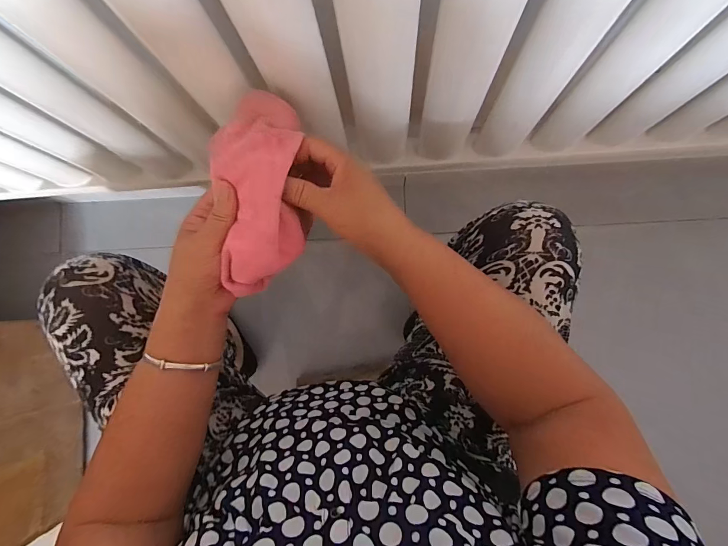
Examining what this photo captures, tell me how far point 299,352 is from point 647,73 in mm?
780

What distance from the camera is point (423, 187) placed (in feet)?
2.51

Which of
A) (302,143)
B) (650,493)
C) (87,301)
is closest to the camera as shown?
(650,493)

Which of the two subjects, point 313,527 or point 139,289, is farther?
point 139,289

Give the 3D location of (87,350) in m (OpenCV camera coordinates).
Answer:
(-0.276, 0.077, 0.368)

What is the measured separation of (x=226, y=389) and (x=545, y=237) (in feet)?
1.28

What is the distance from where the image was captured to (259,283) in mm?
334

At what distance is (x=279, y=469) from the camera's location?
31.5 cm

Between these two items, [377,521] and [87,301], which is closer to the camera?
[377,521]

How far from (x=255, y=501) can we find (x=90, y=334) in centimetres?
23.5

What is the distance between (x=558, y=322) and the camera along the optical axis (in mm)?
351

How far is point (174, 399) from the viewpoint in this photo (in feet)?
1.04

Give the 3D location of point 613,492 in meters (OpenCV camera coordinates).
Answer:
(0.158, 0.139, 0.233)

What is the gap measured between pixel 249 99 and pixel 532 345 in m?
0.31

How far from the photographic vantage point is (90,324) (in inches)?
14.44

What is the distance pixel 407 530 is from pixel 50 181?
2.057 feet

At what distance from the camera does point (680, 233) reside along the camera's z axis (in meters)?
0.79

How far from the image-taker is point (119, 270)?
0.39 meters

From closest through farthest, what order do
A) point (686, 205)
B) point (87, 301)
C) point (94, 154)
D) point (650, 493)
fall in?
point (650, 493) < point (87, 301) < point (94, 154) < point (686, 205)

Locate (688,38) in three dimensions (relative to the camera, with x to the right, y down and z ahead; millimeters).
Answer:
(261, -189, 296)

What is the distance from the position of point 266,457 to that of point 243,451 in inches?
2.20

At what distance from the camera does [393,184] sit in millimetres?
793

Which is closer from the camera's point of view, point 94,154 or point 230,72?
point 230,72
